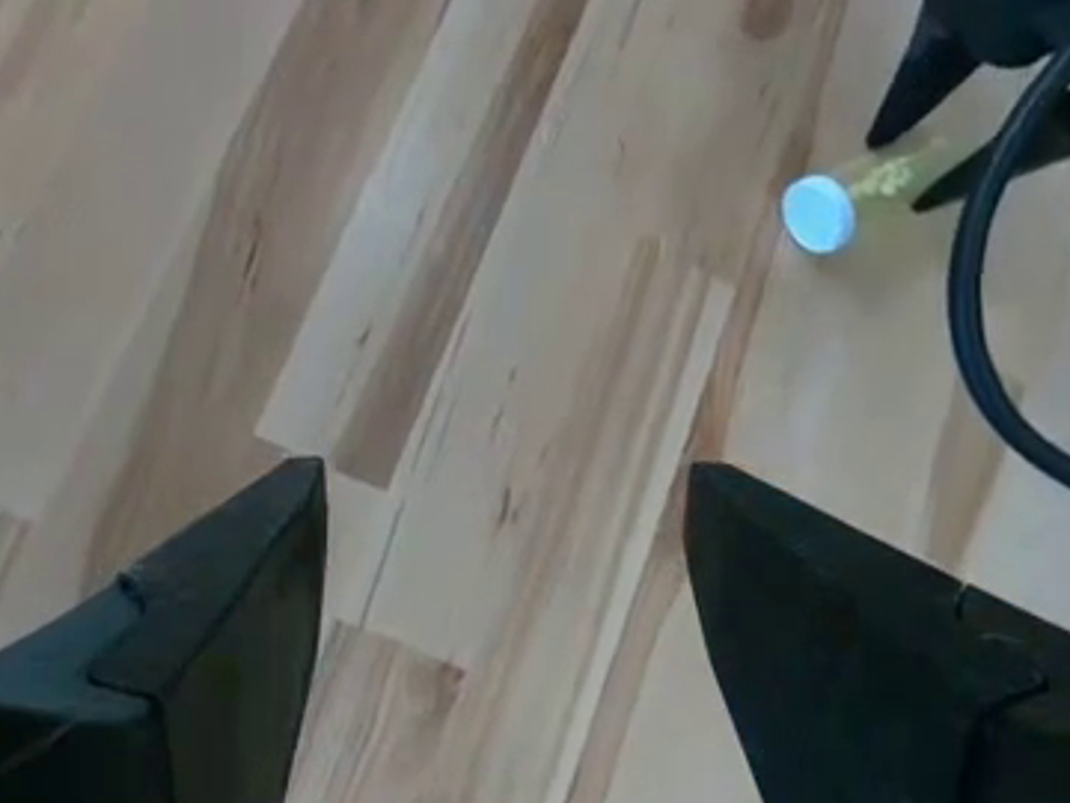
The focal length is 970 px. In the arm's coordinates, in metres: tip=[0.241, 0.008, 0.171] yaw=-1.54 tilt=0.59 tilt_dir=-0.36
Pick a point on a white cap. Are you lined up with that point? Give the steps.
White cap: pixel (818, 203)
Going straight down, the gripper lands at: (318, 523)
Gap right in the image ≈ 0.168 m
Gap up in the image ≈ 0.109 m
Image right, in the arm's axes = (cos(yaw), sin(yaw)) = (cos(-1.54), sin(-1.54)) = (0.031, -1.000)
Image up, in the arm's axes = (-sin(yaw), cos(yaw)) = (1.000, 0.031)
Move = gap right * image right + gap up * image up = 0.168 * (0.031, -1.000) + 0.109 * (1.000, 0.031) = (0.114, -0.165) m
Target = tip + move = (0.241, 0.008) + (0.114, -0.165) = (0.355, -0.157) m
Length of the move = sqrt(0.114^2 + (-0.165)^2) = 0.201 m
Lined up (within 0.02 m)? 0.201 >= 0.02, so no
